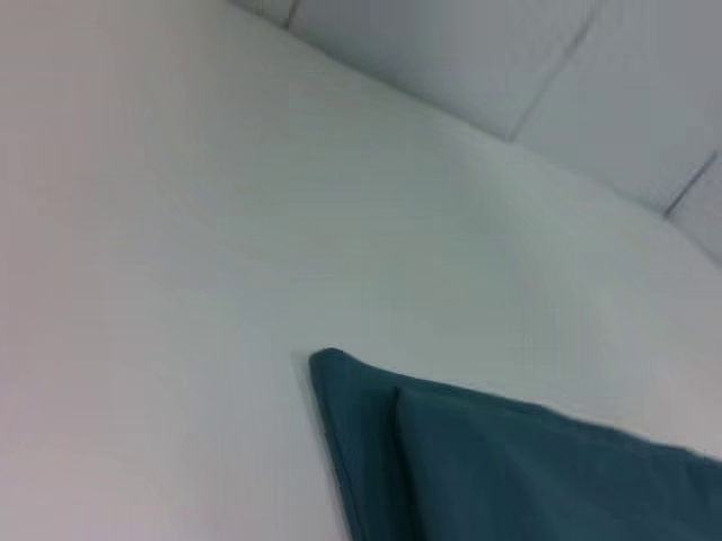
- Is the camera more than 61 cm away from the surface at (637, 289)?
= yep
- If you measured straight from the surface at (637, 289) to the surface at (536, 124) with a ruler, what would you get? (Unit: centimetres) Number only.
= 37.8
- What's the camera's distance to the surface at (687, 356)? (Unit: centimetres) Number only.
= 72.1
